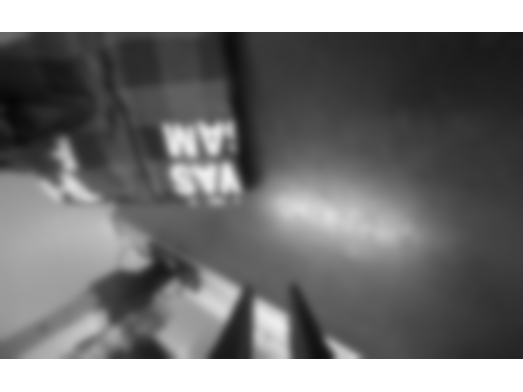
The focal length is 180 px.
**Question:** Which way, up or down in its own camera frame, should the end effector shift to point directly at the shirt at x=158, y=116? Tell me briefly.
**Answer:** Nudge it up.

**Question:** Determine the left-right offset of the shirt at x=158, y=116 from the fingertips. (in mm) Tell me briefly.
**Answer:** Estimate: 117 mm left.

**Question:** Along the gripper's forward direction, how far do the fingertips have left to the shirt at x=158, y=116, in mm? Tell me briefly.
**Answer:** 159 mm along the approach axis.

